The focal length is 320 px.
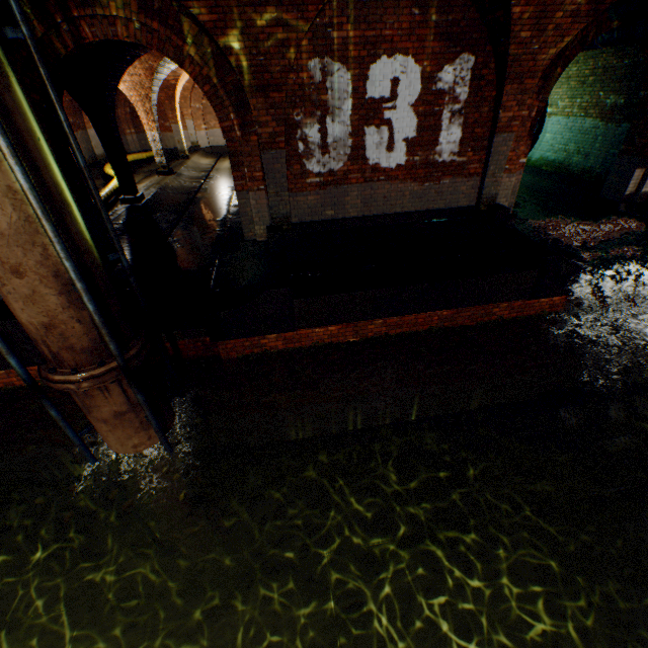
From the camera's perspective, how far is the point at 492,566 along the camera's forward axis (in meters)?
6.95

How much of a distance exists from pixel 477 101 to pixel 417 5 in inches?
82.9

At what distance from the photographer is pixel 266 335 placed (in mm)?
6508

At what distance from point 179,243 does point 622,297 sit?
38.0ft

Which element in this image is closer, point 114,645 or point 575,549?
point 114,645

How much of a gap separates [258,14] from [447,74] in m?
3.77

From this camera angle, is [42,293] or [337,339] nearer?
[42,293]

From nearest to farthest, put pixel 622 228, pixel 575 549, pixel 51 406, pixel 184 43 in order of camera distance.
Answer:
pixel 51 406 < pixel 184 43 < pixel 575 549 < pixel 622 228

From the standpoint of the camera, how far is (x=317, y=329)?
6.63 m

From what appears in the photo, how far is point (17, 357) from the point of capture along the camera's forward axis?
3654 mm

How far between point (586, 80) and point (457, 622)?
14567mm

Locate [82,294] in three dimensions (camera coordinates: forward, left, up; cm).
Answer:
(332, 247, 31)

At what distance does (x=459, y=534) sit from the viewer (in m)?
7.38

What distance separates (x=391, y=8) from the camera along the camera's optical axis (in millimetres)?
5719

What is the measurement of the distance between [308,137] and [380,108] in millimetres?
1553

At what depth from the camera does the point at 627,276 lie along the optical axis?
24.2 feet

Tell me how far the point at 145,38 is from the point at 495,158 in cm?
719

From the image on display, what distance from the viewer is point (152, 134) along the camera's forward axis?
47.4 ft

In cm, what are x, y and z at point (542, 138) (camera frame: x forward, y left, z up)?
(1174, -791, 673)

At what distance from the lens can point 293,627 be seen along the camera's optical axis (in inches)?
248

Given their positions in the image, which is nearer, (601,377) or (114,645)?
(114,645)

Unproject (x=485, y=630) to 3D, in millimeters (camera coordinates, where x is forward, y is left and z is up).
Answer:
(6191, -3086, -5853)

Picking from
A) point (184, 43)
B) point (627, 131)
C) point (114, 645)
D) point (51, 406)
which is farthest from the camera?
point (627, 131)
